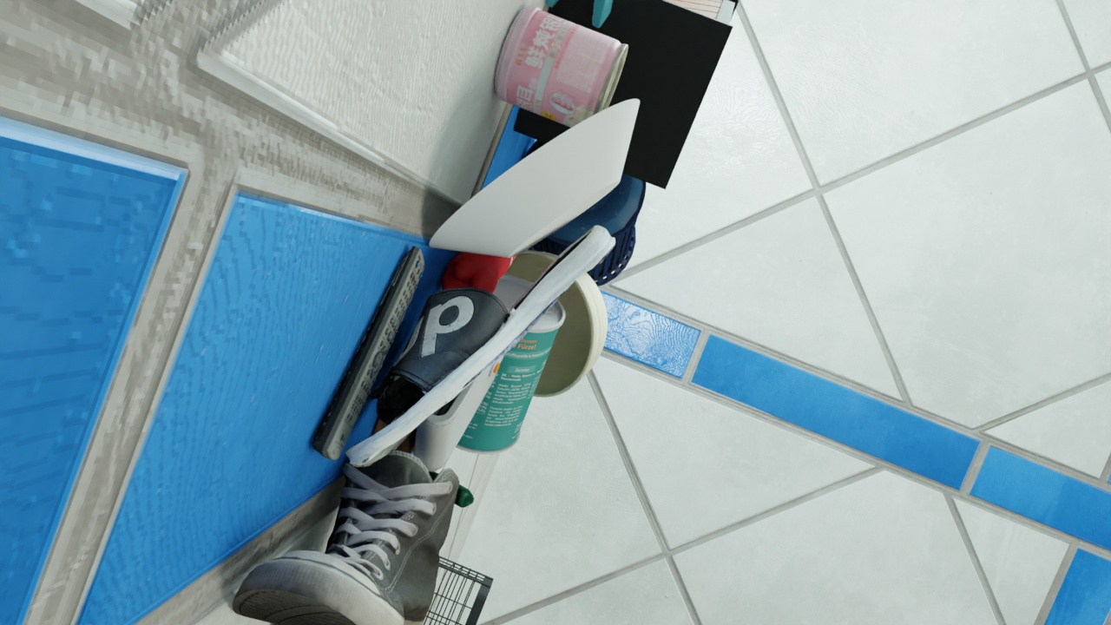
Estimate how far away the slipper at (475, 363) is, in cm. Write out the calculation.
Edge pixels: (355, 467), (609, 234)
True span parallel to the image plane ~ 24.1 cm
Apparent span = sqrt((609 - 355)**2 + (467 - 234)**2) = 345 px
Focal length ~ 800 px
Depth = focal length * true span / apparent span = 800 * 24.1 / 345 = 55.9 cm
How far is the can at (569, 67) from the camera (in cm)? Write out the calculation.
Edge pixels: (501, 47), (614, 91)
True span parallel to the image plane ~ 8.5 cm
Apparent span = sqrt((614 - 501)**2 + (91 - 47)**2) = 121 px
Depth = focal length * true span / apparent span = 800 * 8.5 / 121 = 56.2 cm
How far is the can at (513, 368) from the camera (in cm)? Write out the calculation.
Edge pixels: (525, 281), (482, 452)
True span parallel to the image plane ~ 17.0 cm
Apparent span = sqrt((525 - 482)**2 + (452 - 281)**2) = 176 px
Depth = focal length * true span / apparent span = 800 * 17.0 / 176 = 77.3 cm
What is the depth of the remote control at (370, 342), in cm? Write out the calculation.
Edge pixels: (420, 252), (322, 455)
True span parallel to the image plane ~ 13.7 cm
Apparent span = sqrt((420 - 322)**2 + (455 - 252)**2) = 225 px
Depth = focal length * true span / apparent span = 800 * 13.7 / 225 = 48.7 cm
